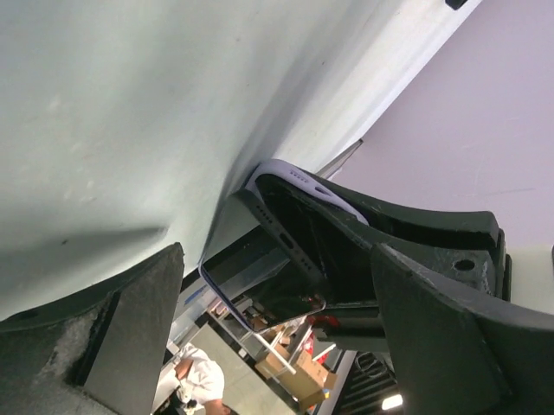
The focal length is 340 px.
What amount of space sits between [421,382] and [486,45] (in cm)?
66.4

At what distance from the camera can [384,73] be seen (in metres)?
0.309

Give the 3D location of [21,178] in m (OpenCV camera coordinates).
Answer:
(-0.047, -0.006, 0.061)

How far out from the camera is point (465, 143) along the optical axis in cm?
65.9

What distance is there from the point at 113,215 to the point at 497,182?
29.03 inches

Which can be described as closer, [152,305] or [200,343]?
[152,305]

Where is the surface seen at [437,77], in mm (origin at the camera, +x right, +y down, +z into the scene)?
(297, -250, 632)

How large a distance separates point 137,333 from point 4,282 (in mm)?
37

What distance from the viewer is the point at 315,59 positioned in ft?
0.443

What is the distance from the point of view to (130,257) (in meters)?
0.139

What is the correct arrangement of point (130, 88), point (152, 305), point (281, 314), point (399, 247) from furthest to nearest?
point (281, 314) → point (399, 247) → point (152, 305) → point (130, 88)

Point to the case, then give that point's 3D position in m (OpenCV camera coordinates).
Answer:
(299, 177), at (0.010, -0.018, 0.186)

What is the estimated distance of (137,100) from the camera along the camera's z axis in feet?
0.229

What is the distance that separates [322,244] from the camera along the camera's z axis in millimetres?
182

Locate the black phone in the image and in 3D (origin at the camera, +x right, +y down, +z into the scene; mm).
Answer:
(290, 251), at (5, 22, 181)

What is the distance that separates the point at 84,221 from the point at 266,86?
7.2 centimetres

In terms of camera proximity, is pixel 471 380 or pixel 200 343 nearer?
pixel 471 380

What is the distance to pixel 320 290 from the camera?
0.590ft

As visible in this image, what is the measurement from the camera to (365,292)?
0.172 metres
